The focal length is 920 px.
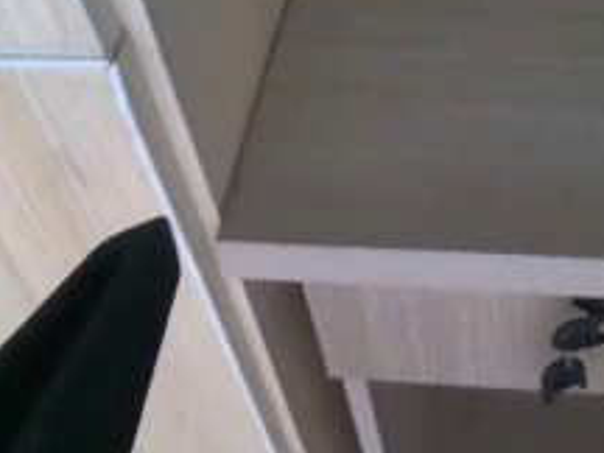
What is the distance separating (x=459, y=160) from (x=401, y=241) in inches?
2.22

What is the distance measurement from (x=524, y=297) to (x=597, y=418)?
58.1 cm

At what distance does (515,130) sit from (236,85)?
138 mm

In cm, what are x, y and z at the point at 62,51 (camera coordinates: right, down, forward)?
(-8.3, -6.2, 35.0)

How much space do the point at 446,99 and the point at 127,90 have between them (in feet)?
0.576

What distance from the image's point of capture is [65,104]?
0.372 metres

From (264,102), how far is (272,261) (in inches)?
3.80

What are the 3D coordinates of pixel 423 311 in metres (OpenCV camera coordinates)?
(0.064, 0.044, 0.466)

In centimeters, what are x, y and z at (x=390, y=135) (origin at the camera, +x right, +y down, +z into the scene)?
(4.5, -4.4, 45.7)

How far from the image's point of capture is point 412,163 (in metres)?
0.444

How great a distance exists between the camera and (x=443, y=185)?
0.432 metres

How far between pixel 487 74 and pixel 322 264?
0.455 feet

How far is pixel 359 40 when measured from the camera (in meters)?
0.507

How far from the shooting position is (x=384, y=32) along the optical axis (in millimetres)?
507

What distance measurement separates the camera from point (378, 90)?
479mm

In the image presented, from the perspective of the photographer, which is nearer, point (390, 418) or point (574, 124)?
point (574, 124)

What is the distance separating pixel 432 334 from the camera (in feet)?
1.581

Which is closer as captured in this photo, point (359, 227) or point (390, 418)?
point (359, 227)

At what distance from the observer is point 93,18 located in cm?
33.9

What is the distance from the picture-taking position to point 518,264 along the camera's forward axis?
401 mm
